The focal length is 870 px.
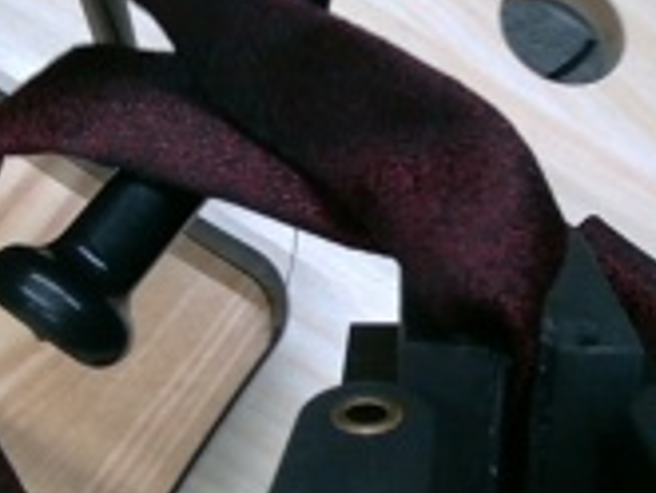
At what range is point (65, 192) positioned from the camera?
0.263m

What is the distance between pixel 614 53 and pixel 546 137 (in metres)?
0.052

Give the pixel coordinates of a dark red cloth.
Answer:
[224,125]

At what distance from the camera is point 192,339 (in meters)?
0.254

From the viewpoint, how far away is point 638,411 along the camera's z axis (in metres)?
0.070

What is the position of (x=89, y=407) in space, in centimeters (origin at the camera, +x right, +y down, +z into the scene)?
(-6.5, 4.4, 24.6)

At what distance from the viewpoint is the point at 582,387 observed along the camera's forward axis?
74 millimetres

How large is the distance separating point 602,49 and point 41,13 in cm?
20.6

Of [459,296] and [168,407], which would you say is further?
[168,407]

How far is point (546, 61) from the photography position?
1.084 feet

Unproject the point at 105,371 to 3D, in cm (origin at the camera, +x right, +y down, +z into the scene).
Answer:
(-6.1, 3.5, 24.9)

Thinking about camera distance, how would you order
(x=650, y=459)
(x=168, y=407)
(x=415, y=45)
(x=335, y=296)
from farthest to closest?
(x=415, y=45) > (x=335, y=296) > (x=168, y=407) > (x=650, y=459)

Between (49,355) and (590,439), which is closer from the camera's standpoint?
(590,439)

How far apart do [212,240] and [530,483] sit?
192 millimetres

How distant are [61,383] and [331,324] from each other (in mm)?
80

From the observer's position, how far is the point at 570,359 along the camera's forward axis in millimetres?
74

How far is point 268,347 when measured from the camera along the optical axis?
25.8 centimetres

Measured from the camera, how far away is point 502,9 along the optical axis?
1.065 ft
